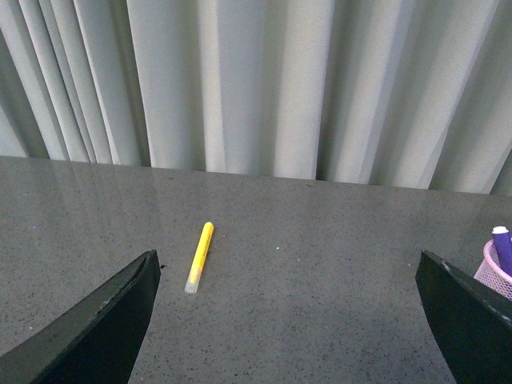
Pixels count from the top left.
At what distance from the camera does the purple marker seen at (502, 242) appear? 34 cm
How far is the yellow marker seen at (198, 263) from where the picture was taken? 43 cm
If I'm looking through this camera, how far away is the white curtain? 59 cm
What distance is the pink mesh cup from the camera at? 35 cm
